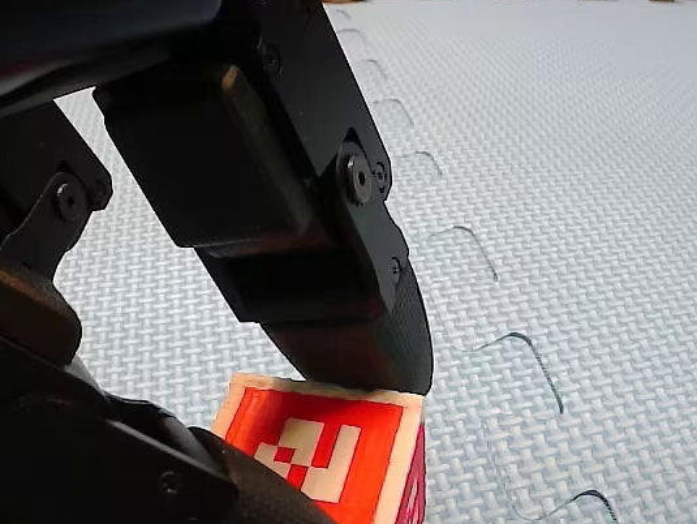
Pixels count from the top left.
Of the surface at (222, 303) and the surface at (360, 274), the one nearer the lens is the surface at (360, 274).
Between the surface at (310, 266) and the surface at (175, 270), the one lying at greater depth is the surface at (175, 270).
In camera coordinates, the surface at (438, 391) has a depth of 7.8 in.
